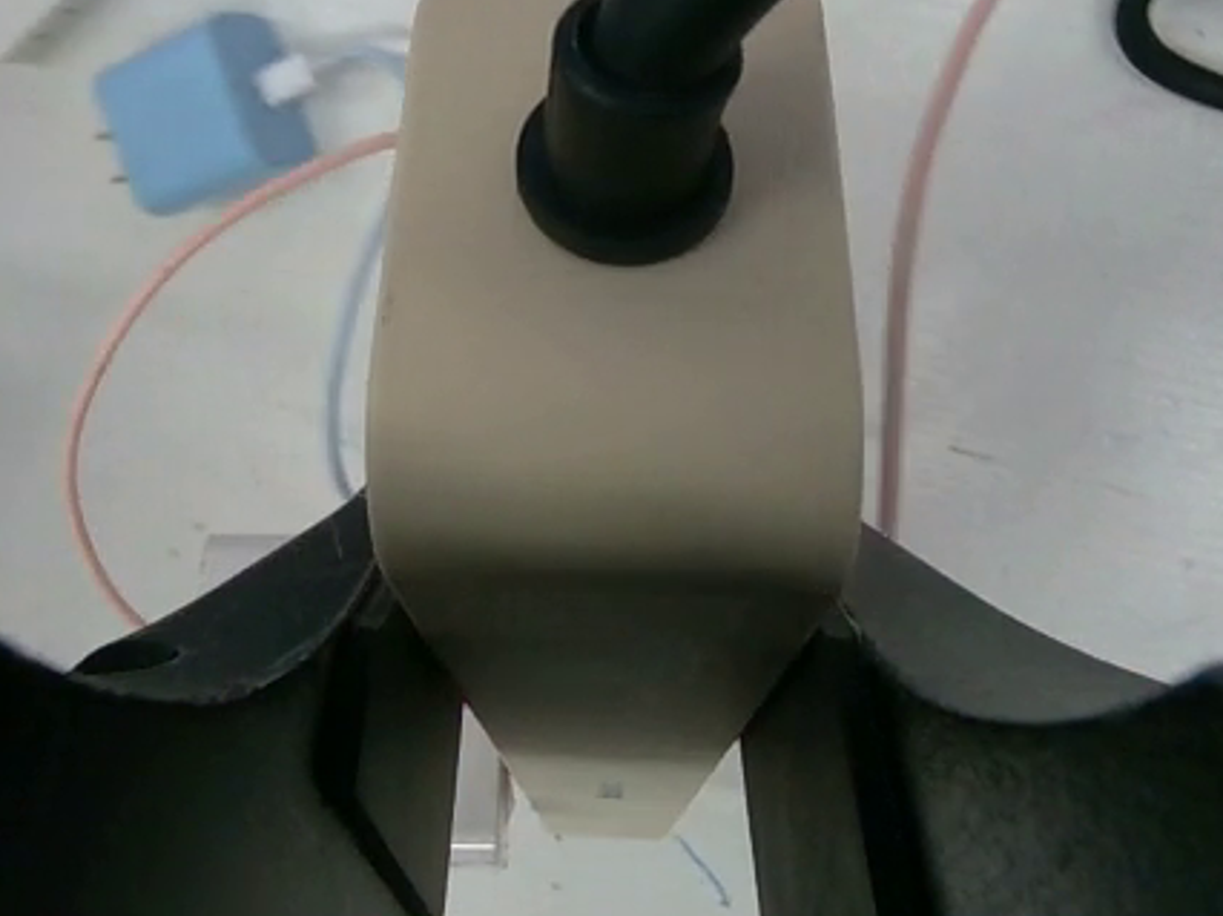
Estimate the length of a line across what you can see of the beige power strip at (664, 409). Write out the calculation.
True size ~ 3.3 cm
Opposite edges: (372, 402), (860, 414)
Apparent size = sqrt((860 - 372)**2 + (414 - 402)**2) = 488 px
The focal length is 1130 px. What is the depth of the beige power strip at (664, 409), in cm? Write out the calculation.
Depth = focal length * true size / apparent size = 1130 * 3.3 / 488 = 7.6 cm
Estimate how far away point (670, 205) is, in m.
0.076
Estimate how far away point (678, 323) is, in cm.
7.7
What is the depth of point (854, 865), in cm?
7.9
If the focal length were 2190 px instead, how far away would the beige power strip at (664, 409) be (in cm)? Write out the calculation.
Depth = focal length * true size / apparent size = 2190 * 3.3 / 488 = 14.8 cm
